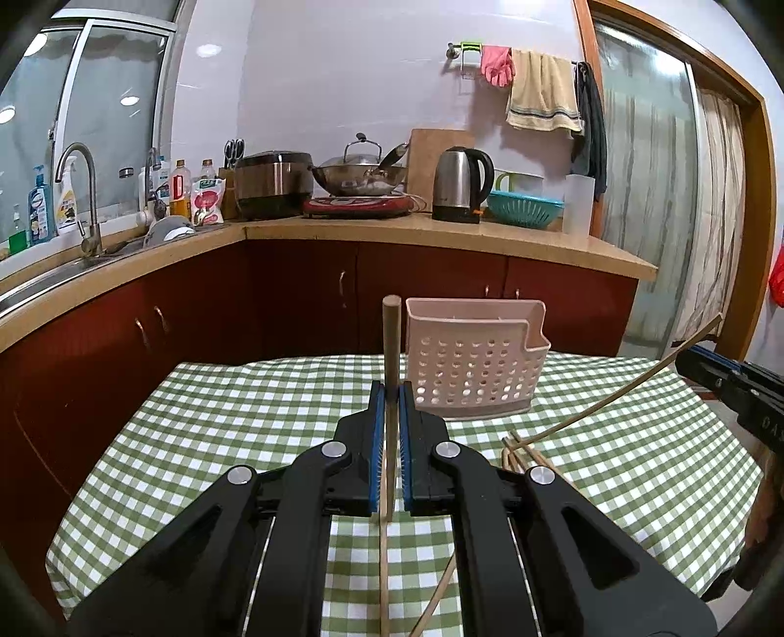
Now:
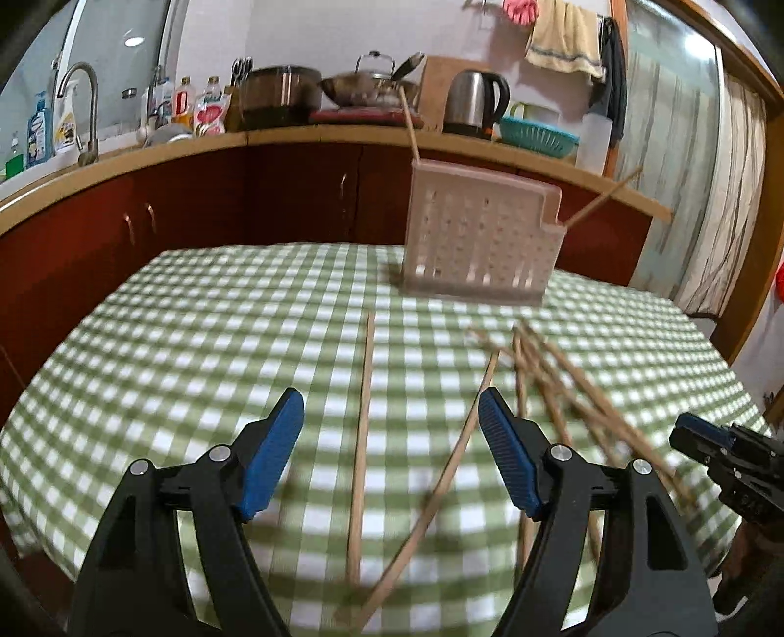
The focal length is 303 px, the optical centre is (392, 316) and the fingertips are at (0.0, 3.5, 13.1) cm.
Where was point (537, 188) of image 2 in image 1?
[520, 320]
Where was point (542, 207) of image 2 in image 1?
[525, 334]
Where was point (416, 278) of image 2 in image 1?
[416, 404]
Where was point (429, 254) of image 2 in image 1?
[427, 387]
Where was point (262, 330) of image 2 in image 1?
[289, 463]
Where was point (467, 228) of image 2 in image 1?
[459, 363]
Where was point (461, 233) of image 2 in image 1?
[455, 368]
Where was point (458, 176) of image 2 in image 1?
[449, 322]
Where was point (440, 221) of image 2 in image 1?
[436, 360]
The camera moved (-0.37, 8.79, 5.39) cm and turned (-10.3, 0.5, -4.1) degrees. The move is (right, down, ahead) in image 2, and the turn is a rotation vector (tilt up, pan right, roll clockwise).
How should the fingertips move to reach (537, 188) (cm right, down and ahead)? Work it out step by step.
Same point in image 1: (520, 320)
Lens distortion: too large to triangulate
Depth by eye ~ 26.2 cm
Right of the camera ~ 14.7 cm
Down from the camera ~ -12.9 cm
From the fingertips = (right, down, depth) - fingertips = (14.7, -12.9, 26.2) - (0.0, 3.5, 13.1) = (14.7, -16.4, 13.1) cm
Between the fingers? no
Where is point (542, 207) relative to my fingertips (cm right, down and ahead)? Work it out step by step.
Same point in image 1: (525, 334)
Lens distortion: too large to triangulate
Depth by eye ~ 27.4 cm
Right of the camera ~ 15.7 cm
Down from the camera ~ -11.4 cm
From the fingertips = (right, down, depth) - fingertips = (15.7, -11.4, 27.4) - (0.0, 3.5, 13.1) = (15.7, -14.9, 14.3) cm
Between the fingers? no
